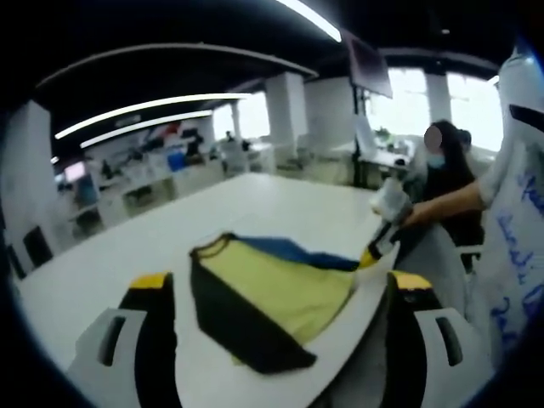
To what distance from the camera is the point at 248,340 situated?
0.793 feet

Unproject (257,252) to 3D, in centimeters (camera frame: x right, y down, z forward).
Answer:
(-6.2, 15.6, 50.6)

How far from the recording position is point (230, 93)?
4.969m

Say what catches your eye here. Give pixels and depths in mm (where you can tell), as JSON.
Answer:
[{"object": "person", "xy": [442, 183]}, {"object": "table", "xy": [153, 246], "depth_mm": 558}]

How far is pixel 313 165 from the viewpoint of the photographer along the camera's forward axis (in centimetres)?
438.8

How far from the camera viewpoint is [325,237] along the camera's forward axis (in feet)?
1.793

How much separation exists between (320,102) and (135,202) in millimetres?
5764

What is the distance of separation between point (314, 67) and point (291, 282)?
208.11 inches

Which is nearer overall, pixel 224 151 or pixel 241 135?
pixel 224 151

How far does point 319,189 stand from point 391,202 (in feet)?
2.113

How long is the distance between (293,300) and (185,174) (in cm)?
238.3

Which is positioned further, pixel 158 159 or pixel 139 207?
pixel 139 207

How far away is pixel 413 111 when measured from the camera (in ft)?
10.221

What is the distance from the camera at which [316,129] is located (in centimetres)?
503.7

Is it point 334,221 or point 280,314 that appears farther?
point 334,221

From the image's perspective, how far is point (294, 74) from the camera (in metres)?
3.996

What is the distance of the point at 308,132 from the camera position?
16.738 ft

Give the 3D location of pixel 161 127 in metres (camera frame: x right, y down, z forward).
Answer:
(-4.028, -2.424, 4.904)
